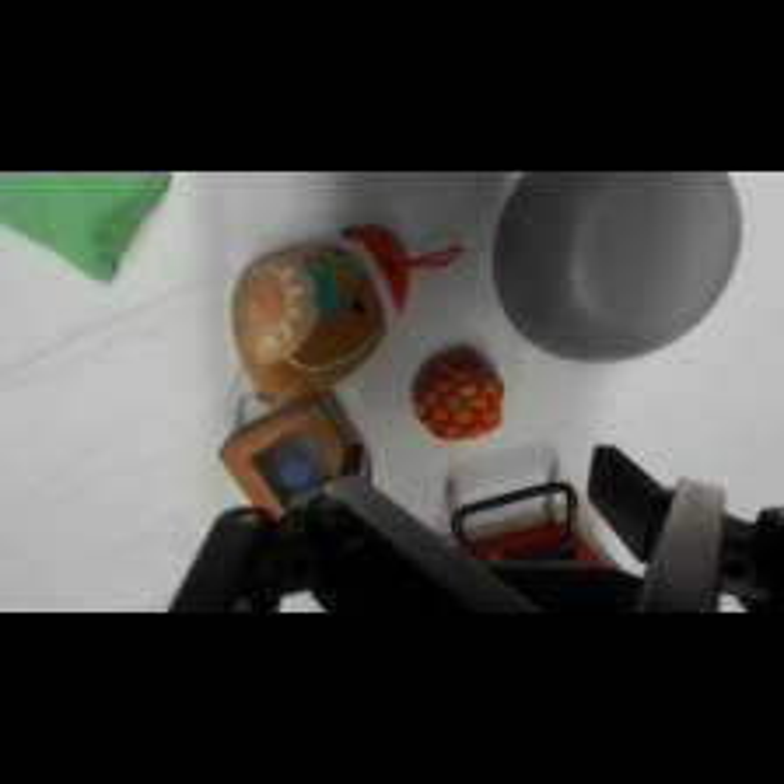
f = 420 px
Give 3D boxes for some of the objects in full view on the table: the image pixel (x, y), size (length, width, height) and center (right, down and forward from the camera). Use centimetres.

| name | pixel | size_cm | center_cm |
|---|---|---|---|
| gingerbread plush toy | [306, 316] | [14.9, 8.6, 8.2] | [-2.9, -6.5, 28.8] |
| orange patterned ball | [456, 397] | [6.3, 5.9, 5.0] | [4.9, 0.2, 32.9] |

